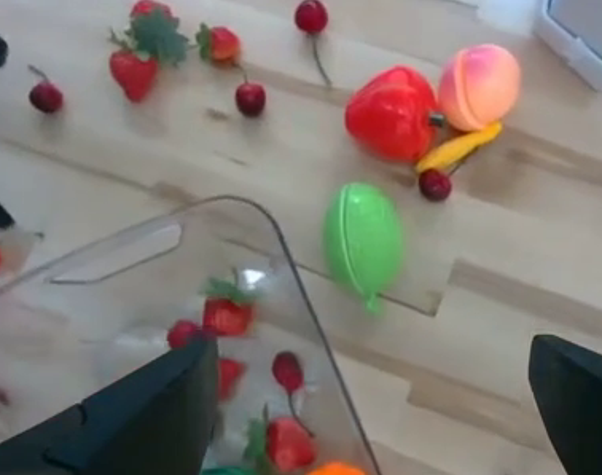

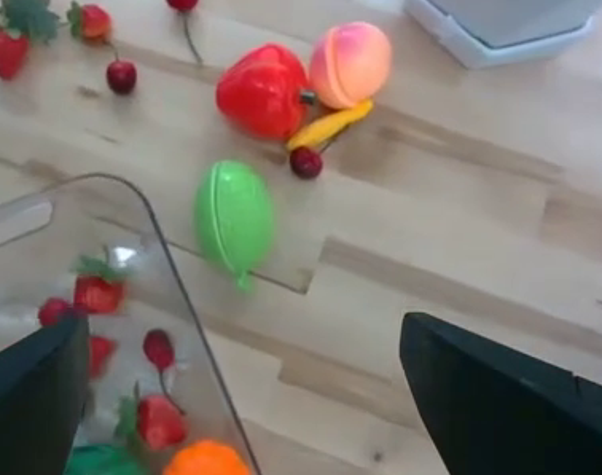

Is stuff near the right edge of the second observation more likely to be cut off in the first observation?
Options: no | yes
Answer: yes
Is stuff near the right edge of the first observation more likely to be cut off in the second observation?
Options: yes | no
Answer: no
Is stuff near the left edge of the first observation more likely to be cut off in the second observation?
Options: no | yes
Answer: yes
